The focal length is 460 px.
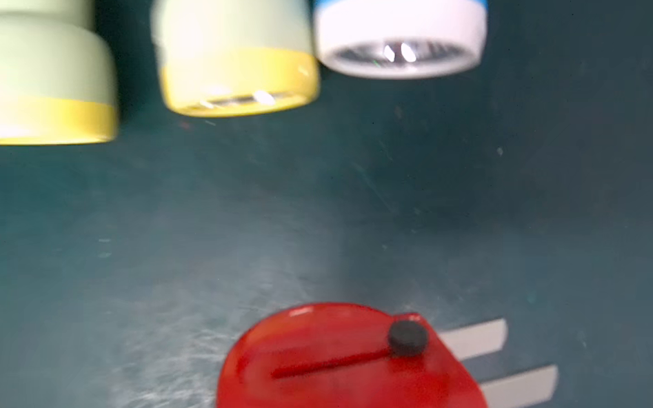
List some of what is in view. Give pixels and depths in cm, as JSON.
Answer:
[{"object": "plug", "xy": [522, 391], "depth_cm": 17.7}]

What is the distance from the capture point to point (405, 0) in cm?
12.2

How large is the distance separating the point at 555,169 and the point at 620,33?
1.85 inches

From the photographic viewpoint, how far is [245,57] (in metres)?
0.13

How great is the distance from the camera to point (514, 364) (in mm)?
176

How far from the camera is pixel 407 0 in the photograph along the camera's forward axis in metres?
0.12

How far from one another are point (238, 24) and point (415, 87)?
2.70 inches

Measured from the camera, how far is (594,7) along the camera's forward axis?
0.16 metres

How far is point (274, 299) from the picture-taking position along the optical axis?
18.0 centimetres

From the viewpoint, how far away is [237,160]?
176 millimetres

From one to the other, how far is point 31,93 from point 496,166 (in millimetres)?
153

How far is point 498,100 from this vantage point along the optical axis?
165mm

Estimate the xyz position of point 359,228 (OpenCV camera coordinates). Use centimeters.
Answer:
(1.2, 0.8, 17.5)

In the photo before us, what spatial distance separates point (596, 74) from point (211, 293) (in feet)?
0.52

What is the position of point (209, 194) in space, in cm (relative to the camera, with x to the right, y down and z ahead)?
(-4.5, -0.4, 17.8)
